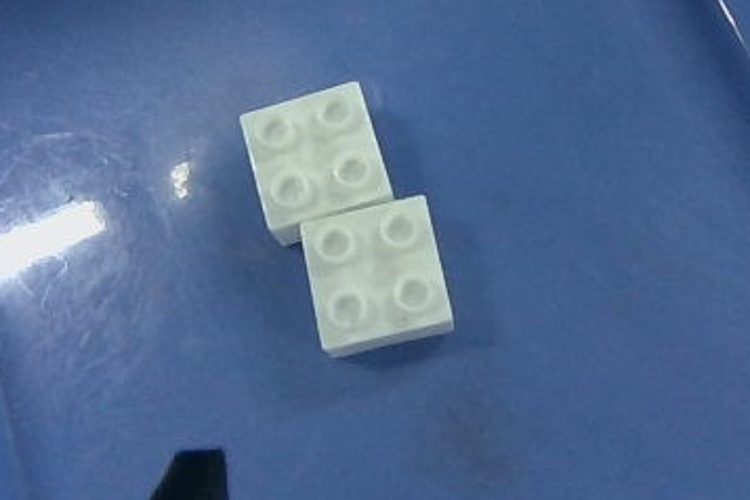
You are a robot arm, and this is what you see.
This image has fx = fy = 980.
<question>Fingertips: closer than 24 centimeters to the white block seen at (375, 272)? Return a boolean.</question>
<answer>true</answer>
